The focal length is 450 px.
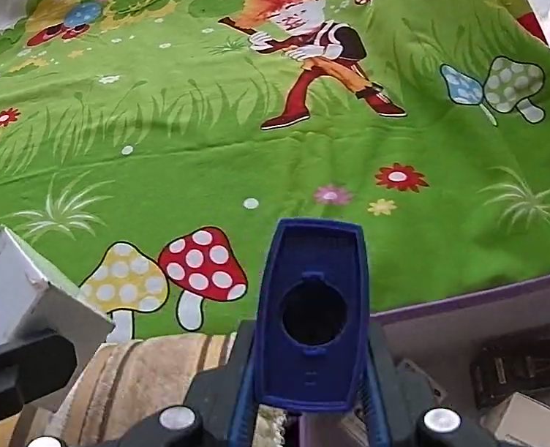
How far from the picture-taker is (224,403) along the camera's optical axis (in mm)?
85

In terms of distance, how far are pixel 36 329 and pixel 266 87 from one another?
32.0cm

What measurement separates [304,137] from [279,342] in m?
0.26

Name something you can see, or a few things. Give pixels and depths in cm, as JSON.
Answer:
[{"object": "green cartoon bedsheet", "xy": [189, 112], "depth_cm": 37.6}]

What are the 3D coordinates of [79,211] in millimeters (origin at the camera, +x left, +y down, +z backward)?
(149, -8, -319)

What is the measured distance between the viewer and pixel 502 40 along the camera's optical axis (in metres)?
0.32

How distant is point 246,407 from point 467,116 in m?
0.29

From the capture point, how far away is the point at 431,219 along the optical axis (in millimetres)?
280

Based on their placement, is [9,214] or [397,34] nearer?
[9,214]

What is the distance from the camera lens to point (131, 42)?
0.47m

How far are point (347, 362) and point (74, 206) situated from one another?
0.937 ft

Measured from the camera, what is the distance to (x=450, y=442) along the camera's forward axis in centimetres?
7.0

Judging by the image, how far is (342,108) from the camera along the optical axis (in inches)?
14.35

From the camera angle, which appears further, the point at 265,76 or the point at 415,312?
the point at 265,76

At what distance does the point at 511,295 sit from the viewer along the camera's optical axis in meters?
0.24

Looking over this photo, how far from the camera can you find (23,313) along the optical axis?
0.11m

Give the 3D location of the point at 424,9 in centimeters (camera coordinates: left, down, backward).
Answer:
(-14.1, -20.7, -38.1)

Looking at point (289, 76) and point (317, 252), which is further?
point (289, 76)
